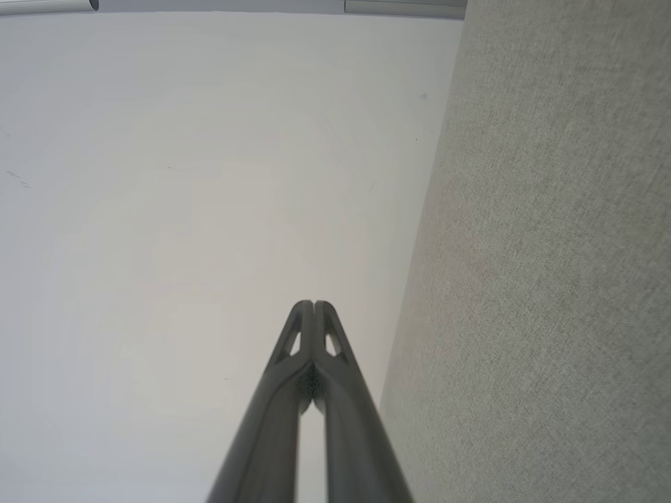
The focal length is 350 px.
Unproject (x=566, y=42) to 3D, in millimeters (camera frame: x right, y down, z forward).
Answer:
(112, -101, 170)

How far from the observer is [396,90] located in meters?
0.511

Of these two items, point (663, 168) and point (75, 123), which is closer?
point (663, 168)

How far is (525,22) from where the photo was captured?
20.4 centimetres

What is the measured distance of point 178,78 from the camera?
45.7 centimetres

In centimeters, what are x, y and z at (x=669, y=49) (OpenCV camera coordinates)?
(11.6, -7.0, 12.1)

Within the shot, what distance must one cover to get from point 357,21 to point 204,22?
0.207 m

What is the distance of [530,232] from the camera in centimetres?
19.4

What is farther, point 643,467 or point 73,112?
point 73,112

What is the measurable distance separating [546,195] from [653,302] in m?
0.072

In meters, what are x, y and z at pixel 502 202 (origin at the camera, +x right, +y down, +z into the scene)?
(0.103, -0.030, 0.220)

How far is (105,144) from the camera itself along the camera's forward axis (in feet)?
1.542

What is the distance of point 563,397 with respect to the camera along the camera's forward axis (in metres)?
0.170

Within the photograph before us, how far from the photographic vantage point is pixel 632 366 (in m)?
0.137

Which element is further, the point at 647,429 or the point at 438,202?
the point at 438,202

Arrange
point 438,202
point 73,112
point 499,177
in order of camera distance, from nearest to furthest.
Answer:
point 499,177 < point 438,202 < point 73,112

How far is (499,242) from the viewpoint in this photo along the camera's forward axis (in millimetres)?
223

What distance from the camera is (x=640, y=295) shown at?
134mm

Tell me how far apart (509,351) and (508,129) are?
0.134 meters

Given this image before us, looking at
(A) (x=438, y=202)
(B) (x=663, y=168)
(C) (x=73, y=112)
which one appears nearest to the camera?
(B) (x=663, y=168)

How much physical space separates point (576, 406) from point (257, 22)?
1.710ft

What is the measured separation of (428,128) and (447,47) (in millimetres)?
115

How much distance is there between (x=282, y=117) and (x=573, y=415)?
1.529ft
